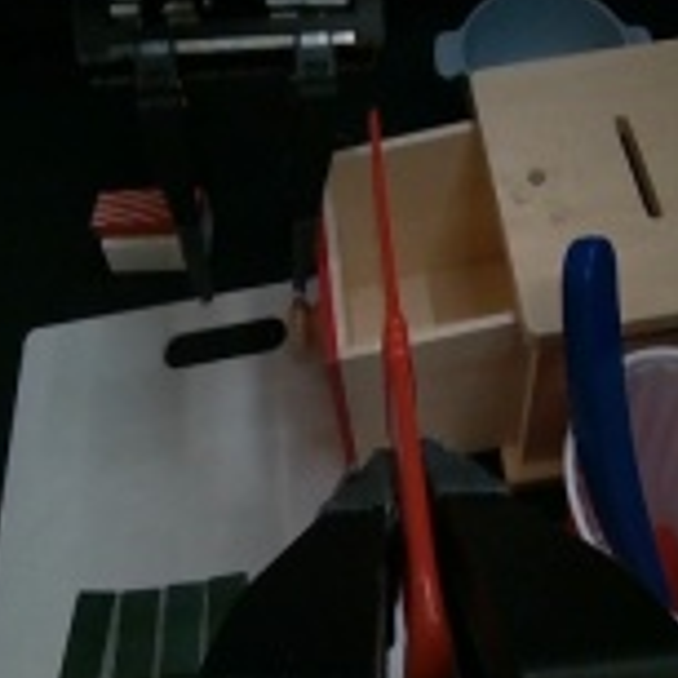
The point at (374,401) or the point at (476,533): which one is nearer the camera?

The point at (476,533).

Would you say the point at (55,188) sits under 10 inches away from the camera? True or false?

False.

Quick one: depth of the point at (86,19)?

11.6 inches.

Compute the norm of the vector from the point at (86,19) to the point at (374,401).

7.2 inches.

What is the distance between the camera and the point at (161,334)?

18.4 inches.

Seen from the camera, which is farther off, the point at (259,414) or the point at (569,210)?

The point at (259,414).

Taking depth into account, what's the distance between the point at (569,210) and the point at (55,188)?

15.4 inches.

